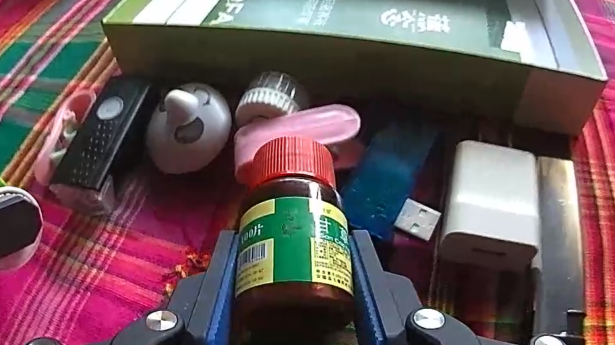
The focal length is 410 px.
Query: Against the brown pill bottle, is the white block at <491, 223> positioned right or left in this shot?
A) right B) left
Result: A) right
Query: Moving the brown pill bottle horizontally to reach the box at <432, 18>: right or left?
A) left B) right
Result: B) right
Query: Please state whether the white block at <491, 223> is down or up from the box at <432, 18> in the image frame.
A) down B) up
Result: A) down
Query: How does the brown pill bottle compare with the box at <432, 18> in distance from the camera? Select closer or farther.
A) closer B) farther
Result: A) closer
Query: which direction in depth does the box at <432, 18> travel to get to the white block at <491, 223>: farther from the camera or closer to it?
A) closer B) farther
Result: A) closer
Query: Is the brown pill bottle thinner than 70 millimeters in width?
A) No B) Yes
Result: B) Yes
